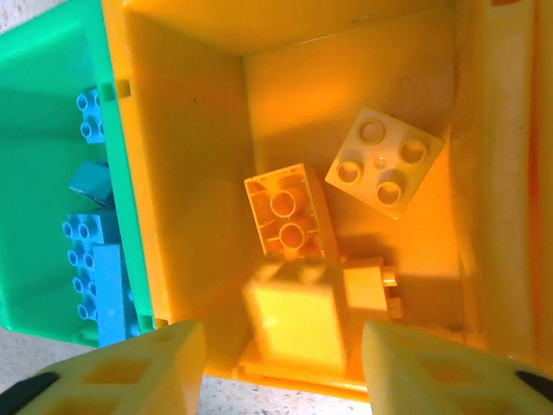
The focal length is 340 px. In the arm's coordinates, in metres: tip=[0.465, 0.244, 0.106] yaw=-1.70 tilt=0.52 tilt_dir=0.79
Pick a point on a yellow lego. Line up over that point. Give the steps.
Yellow lego: at (383, 162)
Going straight down, the gripper lands at: (347, 262)
Offset right in the picture ≈ 0.019 m
Offset up in the picture ≈ 0.047 m
Picture right, in the arm's axes = (cos(yaw), sin(yaw)) = (cos(-1.70), sin(-1.70)) = (-0.129, -0.992)
Picture up, in the arm's axes = (-sin(yaw), cos(yaw)) = (0.992, -0.129)
Move = offset right · picture right + offset up · picture up = 0.019 · (-0.129, -0.992) + 0.047 · (0.992, -0.129) = (0.044, -0.025) m
Target = tip + move = (0.465, 0.244) + (0.044, -0.025) = (0.509, 0.219) m
Distance to move = √(0.044² + (-0.025)²) = 0.051 m
Lined up to begin with (within 0.02 m)? 0.051 ≥ 0.02, so no
